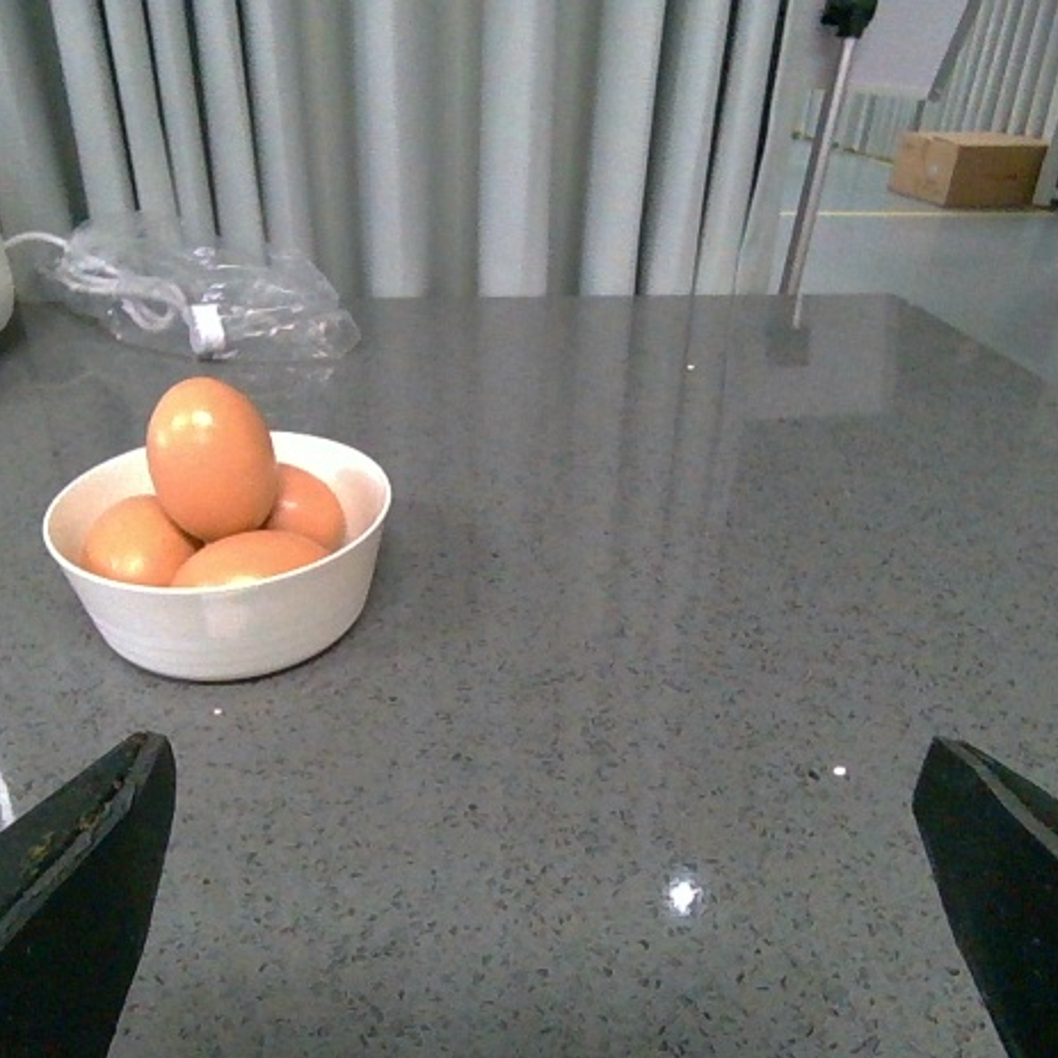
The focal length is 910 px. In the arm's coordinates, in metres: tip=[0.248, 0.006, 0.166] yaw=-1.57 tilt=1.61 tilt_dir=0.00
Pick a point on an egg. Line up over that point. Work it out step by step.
Egg: pixel (209, 458)
Spot straight below the gripper: below the picture
Gap right in the picture ≈ -0.091 m
Gap up in the picture ≈ 0.203 m
Picture right, in the arm's axes = (cos(yaw), sin(yaw)) = (cos(-1.57), sin(-1.57)) = (0.001, -1.000)
Picture up, in the arm's axes = (-sin(yaw), cos(yaw)) = (1.000, 0.001)
Move = gap right × picture right + gap up × picture up = -0.091 × (0.001, -1.000) + 0.203 × (1.000, 0.001) = (0.203, 0.091) m
New position = tip + move = (0.248, 0.006) + (0.203, 0.091) = (0.451, 0.097) m
Distance to move = √(0.203² + 0.091²) = 0.222 m
Lined up before moving (within 0.02 m)? 0.222 ≥ 0.02, so no
